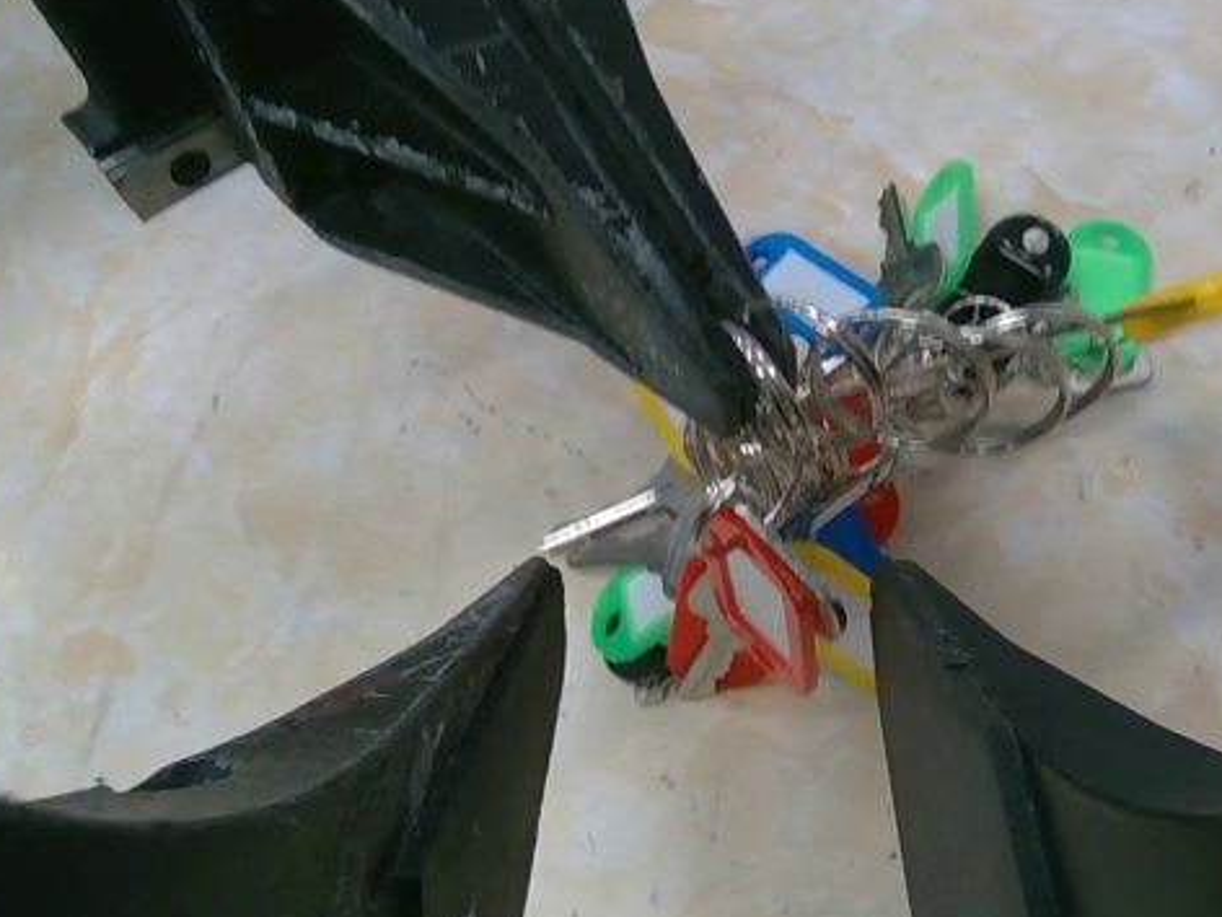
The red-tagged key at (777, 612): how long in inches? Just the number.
0.9
